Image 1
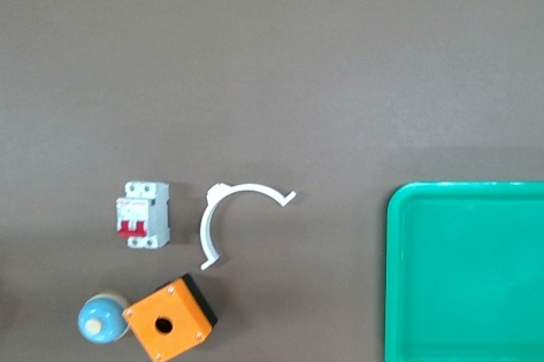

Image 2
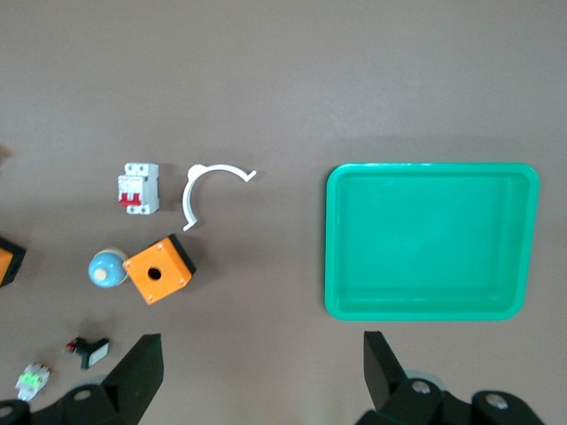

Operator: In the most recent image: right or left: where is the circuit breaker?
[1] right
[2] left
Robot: 2
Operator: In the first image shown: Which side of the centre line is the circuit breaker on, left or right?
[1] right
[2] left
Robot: 2
